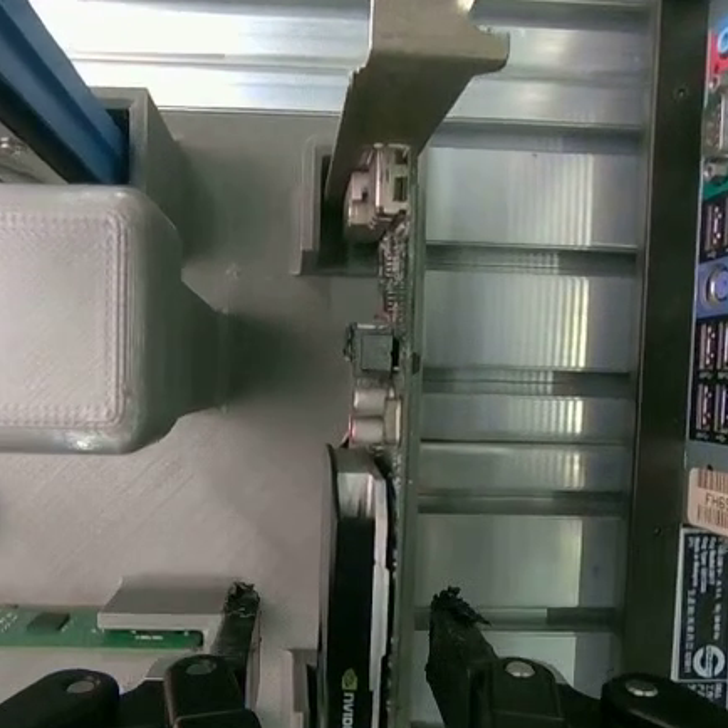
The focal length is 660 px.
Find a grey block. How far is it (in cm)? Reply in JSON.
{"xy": [26, 319], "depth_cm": 6.8}
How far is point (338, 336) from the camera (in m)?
0.210
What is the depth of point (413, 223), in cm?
12.7
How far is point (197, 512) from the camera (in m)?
0.211
